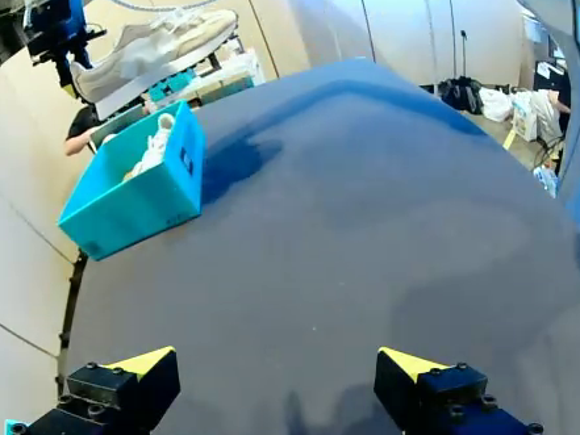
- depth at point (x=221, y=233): 47.7 cm.
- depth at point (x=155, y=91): 159.5 cm.
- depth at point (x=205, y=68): 183.8 cm.
